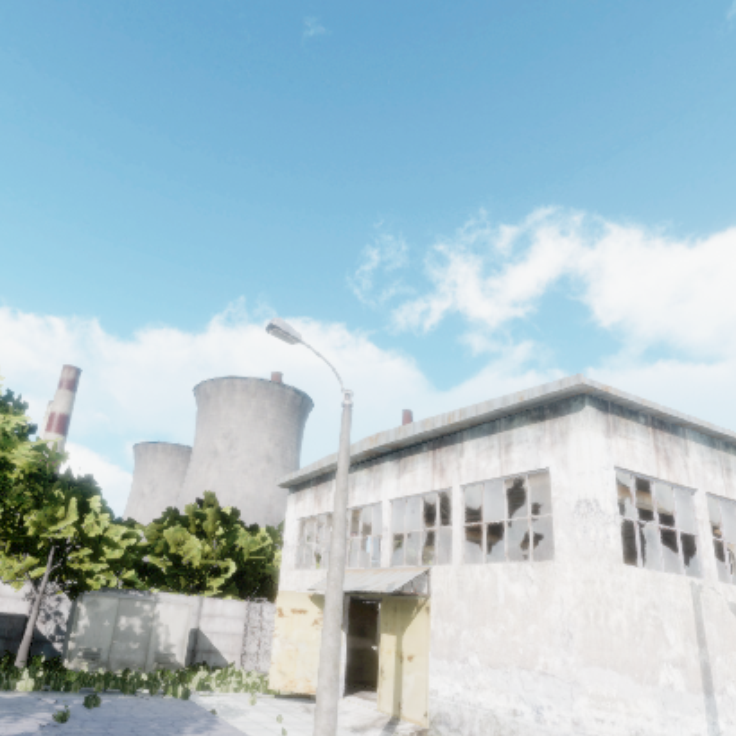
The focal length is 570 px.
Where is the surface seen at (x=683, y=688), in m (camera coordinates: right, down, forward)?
(7.85, 8.22, 15.19)

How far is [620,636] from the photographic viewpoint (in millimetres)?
14539

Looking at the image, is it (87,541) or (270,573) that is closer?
(87,541)

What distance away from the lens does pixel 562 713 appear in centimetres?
1446

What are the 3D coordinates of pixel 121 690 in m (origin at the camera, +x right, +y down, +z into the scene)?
(-9.22, 12.11, 19.68)

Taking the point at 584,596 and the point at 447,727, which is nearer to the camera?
the point at 584,596

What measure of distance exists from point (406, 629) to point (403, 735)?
3.39m

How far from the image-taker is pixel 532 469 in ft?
57.4

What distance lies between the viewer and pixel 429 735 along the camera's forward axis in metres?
17.7

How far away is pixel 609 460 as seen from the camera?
16.5 m

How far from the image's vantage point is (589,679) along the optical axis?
46.6 feet

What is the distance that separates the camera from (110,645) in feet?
79.4

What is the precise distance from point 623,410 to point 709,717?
26.7ft

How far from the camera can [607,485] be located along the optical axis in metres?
16.1

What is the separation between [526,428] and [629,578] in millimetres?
4882

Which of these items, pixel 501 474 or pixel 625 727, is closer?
pixel 625 727

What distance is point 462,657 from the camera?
17574 millimetres

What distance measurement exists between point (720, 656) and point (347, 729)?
11061mm

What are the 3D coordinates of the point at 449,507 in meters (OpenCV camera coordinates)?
(4.51, 8.26, 33.62)

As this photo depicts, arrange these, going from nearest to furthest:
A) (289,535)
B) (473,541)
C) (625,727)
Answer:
(625,727) < (289,535) < (473,541)

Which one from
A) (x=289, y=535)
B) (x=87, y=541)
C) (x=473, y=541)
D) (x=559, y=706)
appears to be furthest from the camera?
(x=473, y=541)

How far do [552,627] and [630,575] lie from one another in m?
2.41

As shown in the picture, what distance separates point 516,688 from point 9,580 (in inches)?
779
